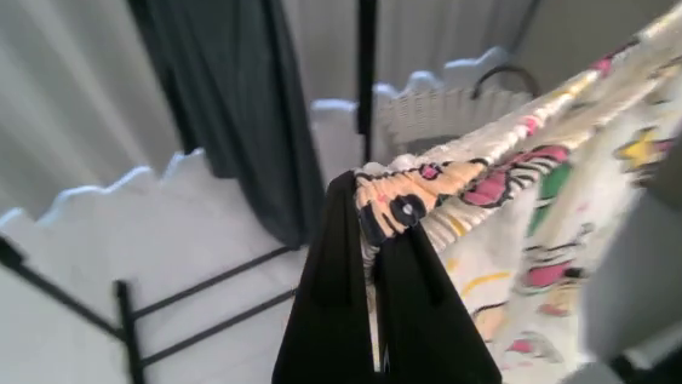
**Question:** In terms of distance from the camera, does the point at [399, 26] exceed the point at [76, 39]?
**Answer:** Yes.

**Question:** If I'm looking through this camera, how far away is the point at [314, 79]?
**Answer:** Roughly 4.8 ft.

**Question:** How far is the point at [13, 125] from where the picture was taken?
**Answer:** Roughly 3.6 ft.

**Question:** How far back from the lens is the point at [488, 66]?
**Answer:** Roughly 5.8 ft.

**Question:** Compute the depth of the point at [378, 66] in camera coordinates.
**Answer:** Roughly 5.1 ft.

**Question:** How far is the point at [19, 286] from me, looking through this camera?
**Answer:** Roughly 3.7 ft.

**Question:** How far from the point at [13, 125] is the point at [19, 286]?
**Answer:** Roughly 1.6 ft.

